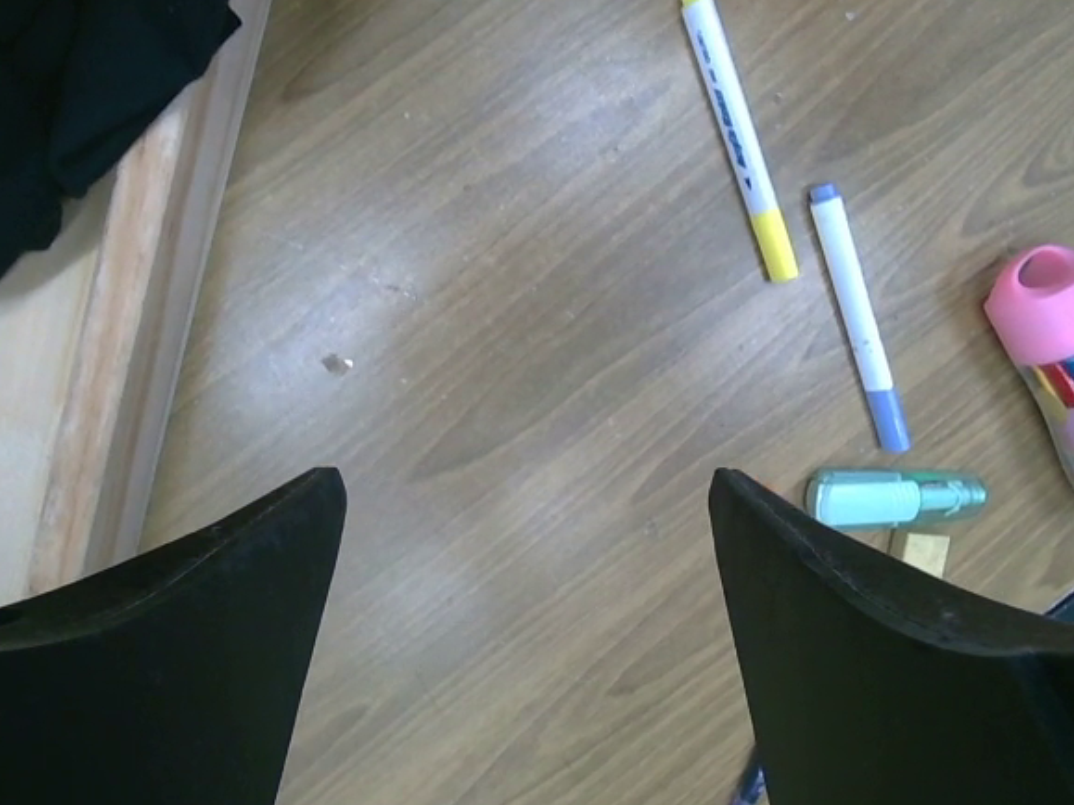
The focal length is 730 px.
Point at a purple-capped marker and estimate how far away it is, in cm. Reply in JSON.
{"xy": [830, 212], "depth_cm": 30.2}
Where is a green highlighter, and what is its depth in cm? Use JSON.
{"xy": [844, 499], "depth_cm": 31.8}
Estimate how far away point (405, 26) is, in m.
0.278
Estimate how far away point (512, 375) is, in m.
0.304
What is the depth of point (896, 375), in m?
0.327
